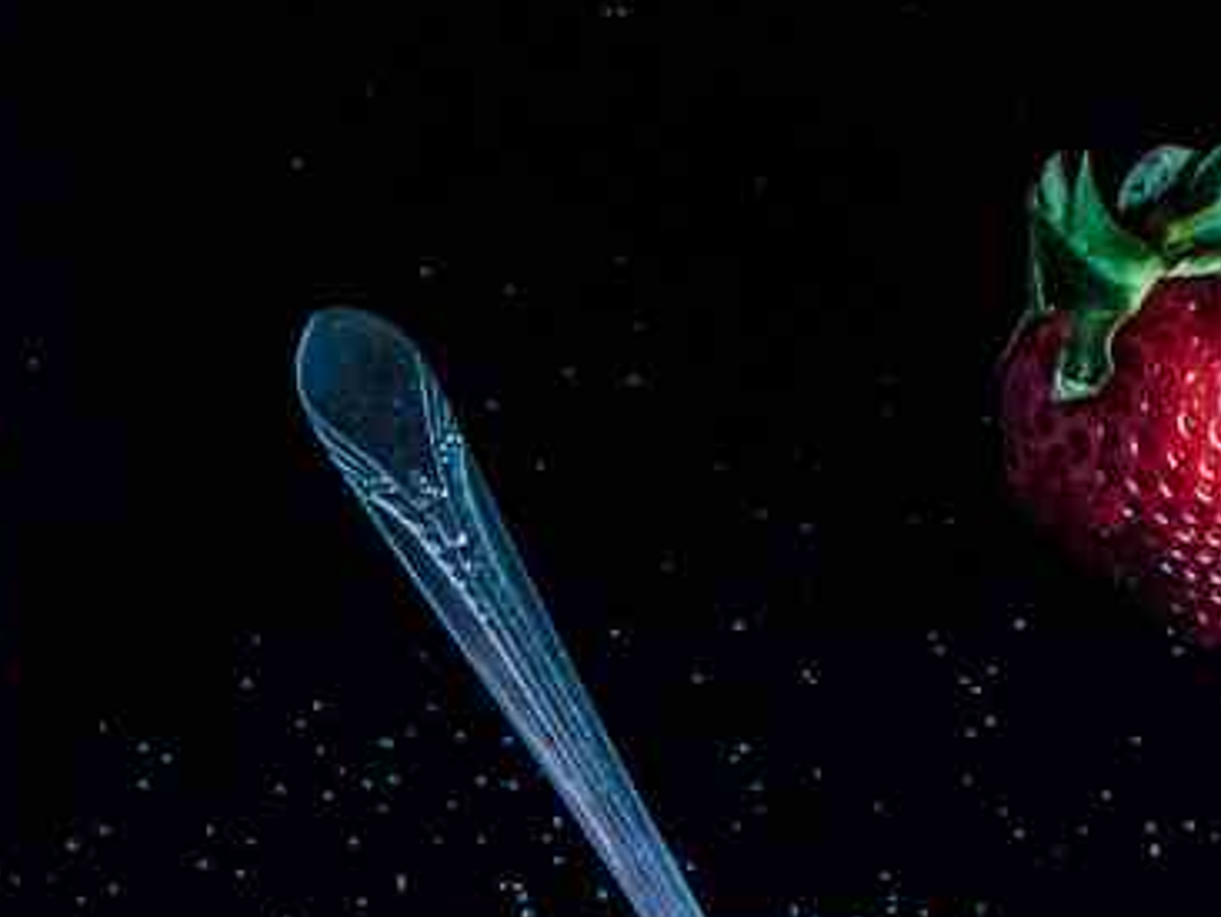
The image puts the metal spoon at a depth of forty-eight centimetres.
